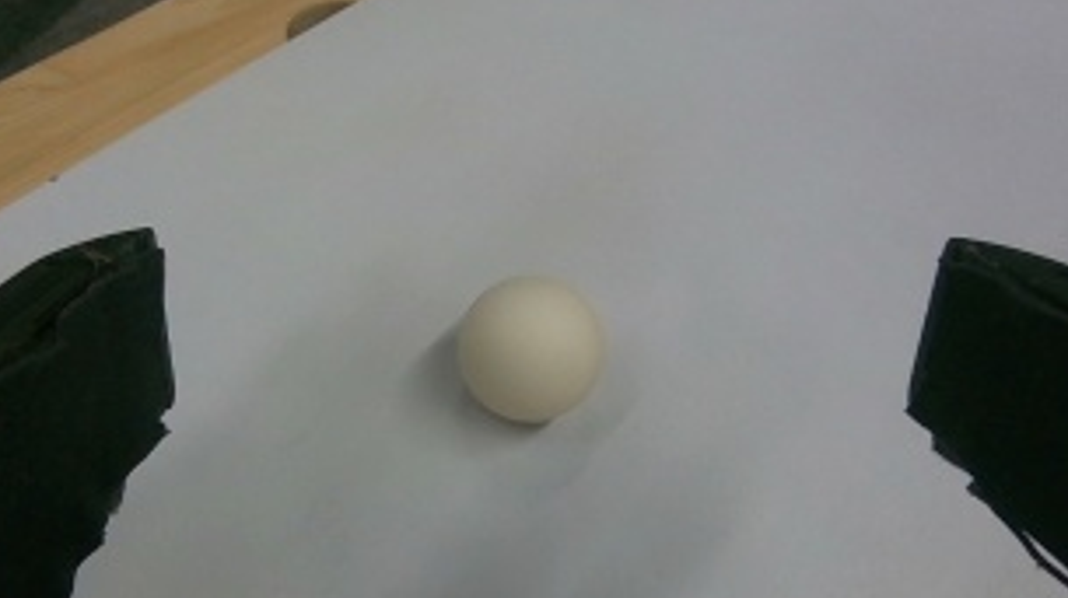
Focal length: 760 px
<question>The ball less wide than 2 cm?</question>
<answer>Nope</answer>
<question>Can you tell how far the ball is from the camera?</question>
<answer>19.3 cm</answer>
